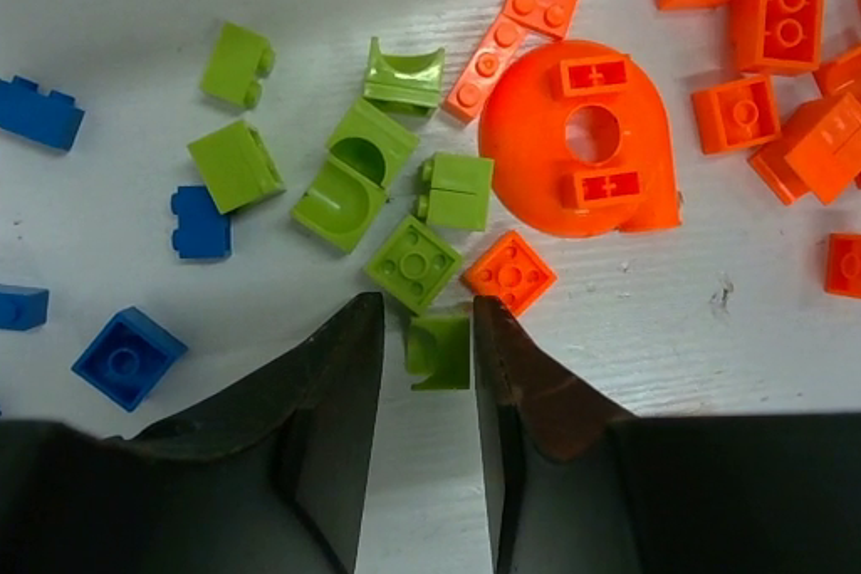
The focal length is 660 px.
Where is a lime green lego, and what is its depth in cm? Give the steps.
Position in the image: (438, 348)
Endpoints: (437, 314), (437, 390)
Span in pixels = 390 − 314 = 76 px
Real span ≈ 1.8 cm
Depth = focal length × real span ÷ span in pixels = 660 × 1.8 ÷ 76 = 15.6 cm
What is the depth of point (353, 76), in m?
0.151
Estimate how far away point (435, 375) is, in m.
0.149
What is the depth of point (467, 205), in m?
0.140
